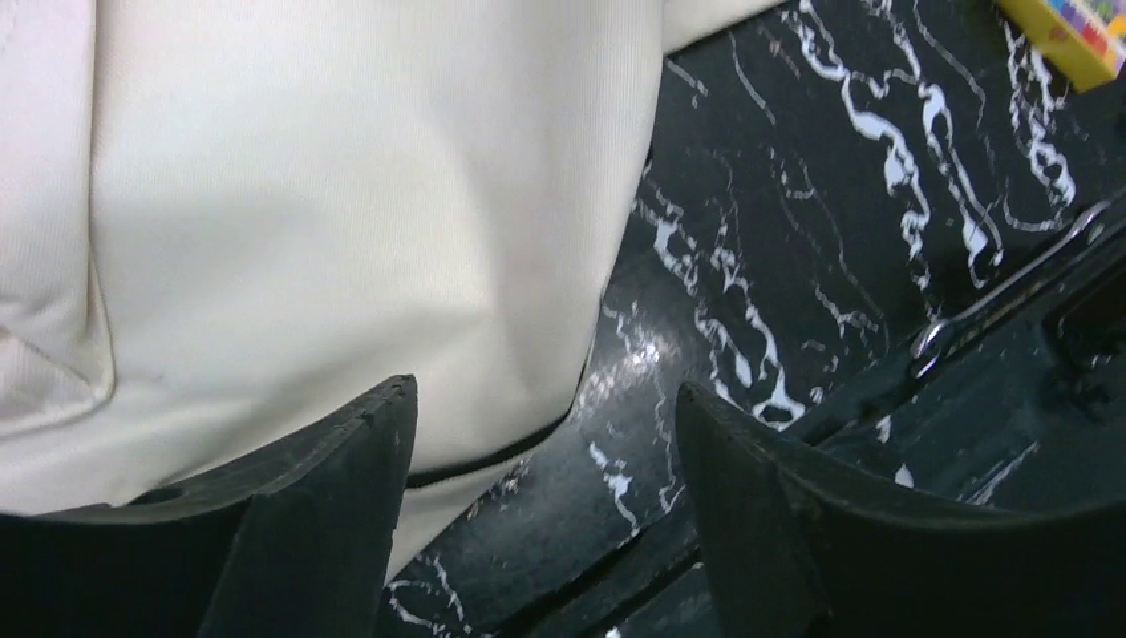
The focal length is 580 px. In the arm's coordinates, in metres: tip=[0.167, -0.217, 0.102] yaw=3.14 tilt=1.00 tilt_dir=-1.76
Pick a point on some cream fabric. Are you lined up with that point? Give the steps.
Cream fabric: pixel (318, 182)
Spot straight below the gripper: (497, 390)
Gap right in the image ≈ -0.062 m
Gap up in the image ≈ 0.064 m
Image right, in the arm's axes = (cos(yaw), sin(yaw)) = (cos(3.14), sin(3.14)) = (-1.000, 0.002)
Image up, in the arm's axes = (-sin(yaw), cos(yaw)) = (-0.002, -1.000)
Move = gap right × image right + gap up × image up = -0.062 × (-1.000, 0.002) + 0.064 × (-0.002, -1.000) = (0.062, -0.064) m
Target = tip + move = (0.167, -0.217) + (0.062, -0.064) = (0.229, -0.281) m
Length of the move = √(0.062² + (-0.064)²) = 0.089 m
Lined up (within 0.02 m)? 0.089 ≥ 0.02, so no
